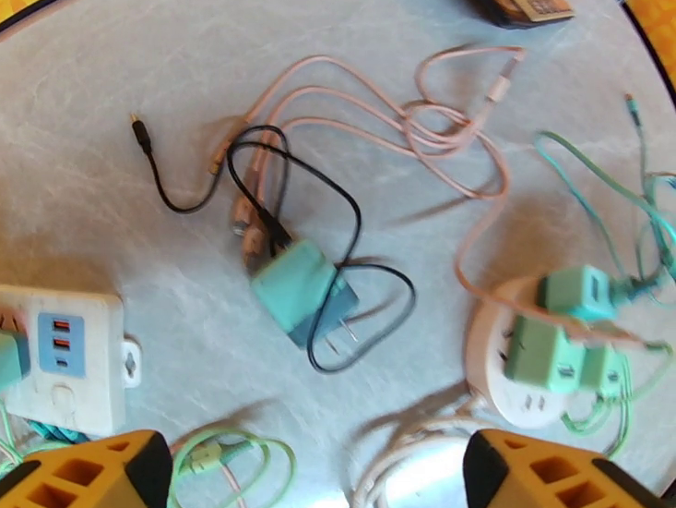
<question>If every pixel's x is replaced by the image width minus x, which side of the round white socket at pixel 492,381 does the white power strip at pixel 58,358 land on, left or right?
A: left B: right</question>
<answer>B</answer>
<question>If the box drawn around the loose teal plug at pixel 302,293 is expanded until it covers the white power strip at pixel 58,358 too, which vertical edge of the box stays where it was, the right or left one?
A: left B: right</question>
<answer>B</answer>
<question>Which way does the round white socket at pixel 492,381 slide in the picture if it's pulled away from the loose teal plug at pixel 302,293, right or left?
A: left B: right</question>
<answer>B</answer>
